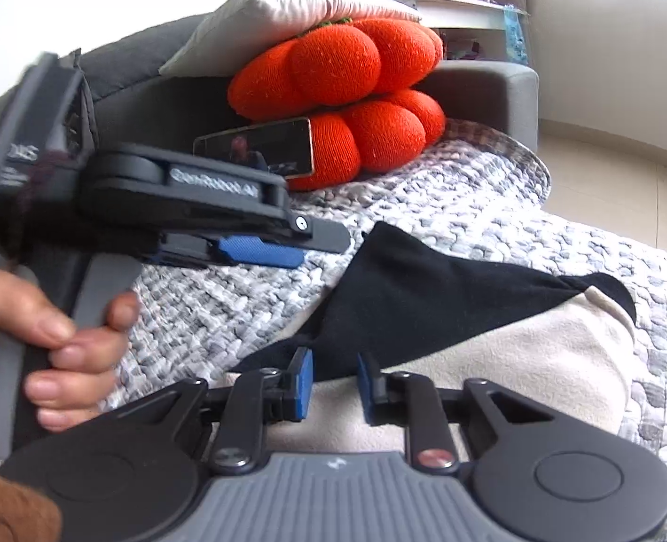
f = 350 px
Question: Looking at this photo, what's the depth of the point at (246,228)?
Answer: approximately 15.0 cm

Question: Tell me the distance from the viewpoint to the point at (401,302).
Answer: approximately 20.2 cm

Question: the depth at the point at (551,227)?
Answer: approximately 31.0 cm

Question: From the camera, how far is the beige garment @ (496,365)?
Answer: approximately 15.4 cm

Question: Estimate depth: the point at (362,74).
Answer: approximately 41.4 cm

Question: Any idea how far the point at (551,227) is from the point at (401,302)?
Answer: approximately 22.4 cm

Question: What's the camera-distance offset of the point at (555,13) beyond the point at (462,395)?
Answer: approximately 112.9 cm

